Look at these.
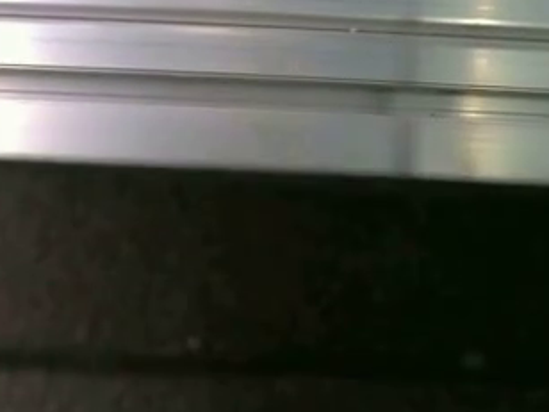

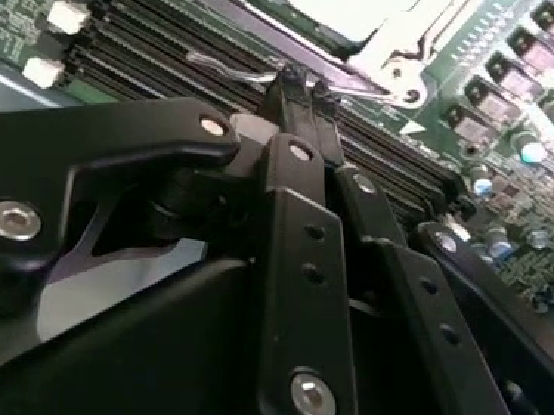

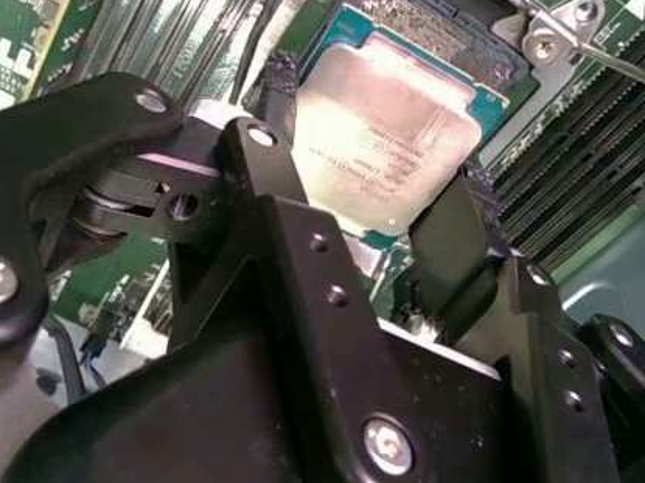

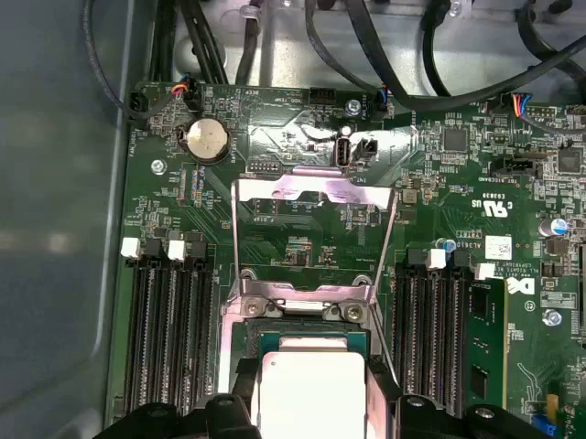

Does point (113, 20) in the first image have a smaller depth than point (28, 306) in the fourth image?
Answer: no
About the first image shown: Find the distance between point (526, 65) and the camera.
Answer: 212mm
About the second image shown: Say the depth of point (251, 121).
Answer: 131mm
